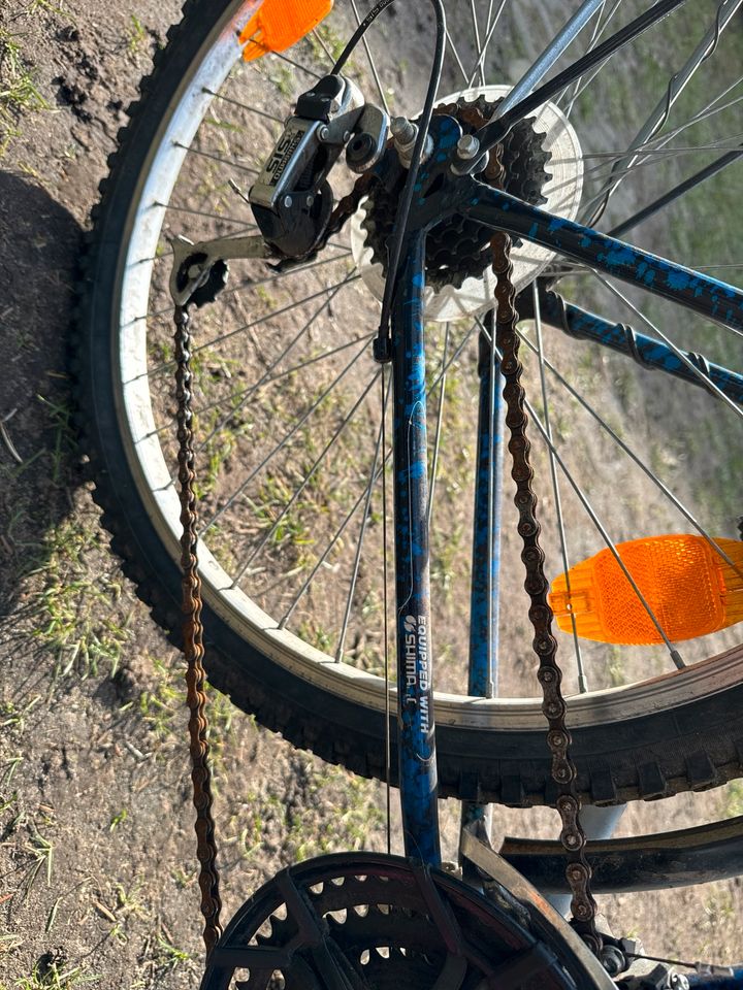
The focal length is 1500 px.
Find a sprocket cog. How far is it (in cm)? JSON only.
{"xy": [462, 232], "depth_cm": 75.8}
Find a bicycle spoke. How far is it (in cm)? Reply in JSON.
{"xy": [556, 487], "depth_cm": 81.5}
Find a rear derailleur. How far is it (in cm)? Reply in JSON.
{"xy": [290, 189], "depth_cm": 72.7}
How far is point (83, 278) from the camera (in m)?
0.895
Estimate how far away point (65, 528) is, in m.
0.907
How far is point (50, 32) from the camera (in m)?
0.938
